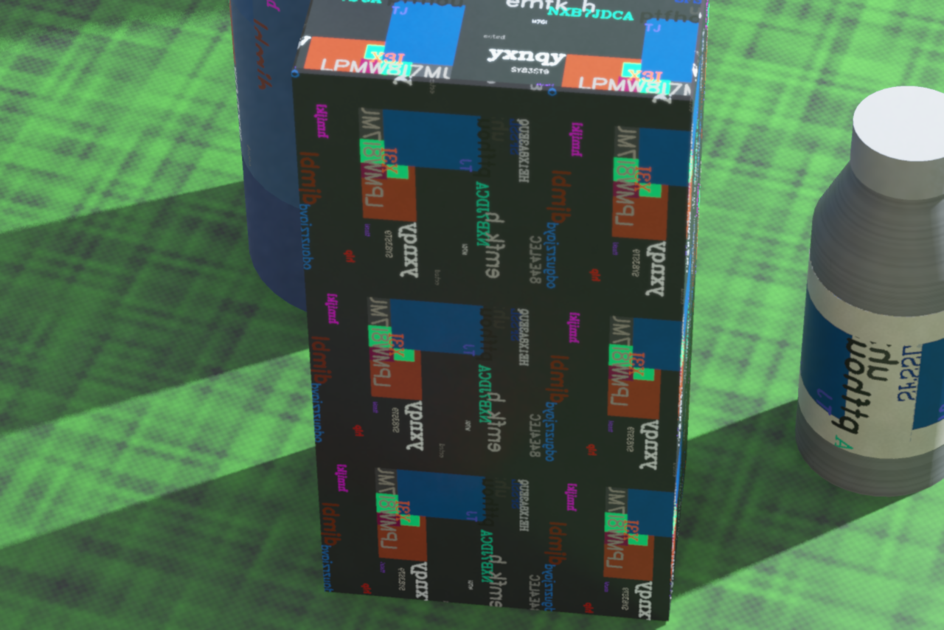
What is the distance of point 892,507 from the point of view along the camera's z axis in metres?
0.870

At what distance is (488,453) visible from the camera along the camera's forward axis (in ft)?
2.641

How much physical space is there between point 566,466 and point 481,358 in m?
0.041

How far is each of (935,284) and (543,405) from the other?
110 mm

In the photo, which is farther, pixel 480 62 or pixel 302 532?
pixel 302 532

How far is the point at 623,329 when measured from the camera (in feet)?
2.526

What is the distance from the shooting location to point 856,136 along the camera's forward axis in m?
0.811

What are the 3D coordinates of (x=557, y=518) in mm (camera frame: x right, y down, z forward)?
(22, 52, 818)

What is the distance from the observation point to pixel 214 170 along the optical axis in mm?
978

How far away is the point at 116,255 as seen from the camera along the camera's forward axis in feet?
3.115

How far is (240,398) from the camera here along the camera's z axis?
904 mm

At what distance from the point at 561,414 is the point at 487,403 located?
19mm

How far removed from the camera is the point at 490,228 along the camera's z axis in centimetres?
75.3

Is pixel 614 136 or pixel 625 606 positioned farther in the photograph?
pixel 625 606

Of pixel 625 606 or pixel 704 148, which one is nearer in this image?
pixel 625 606

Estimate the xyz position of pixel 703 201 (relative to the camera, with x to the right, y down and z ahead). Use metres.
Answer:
(0.070, -0.035, 0.965)

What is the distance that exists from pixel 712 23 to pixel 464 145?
12.11 inches
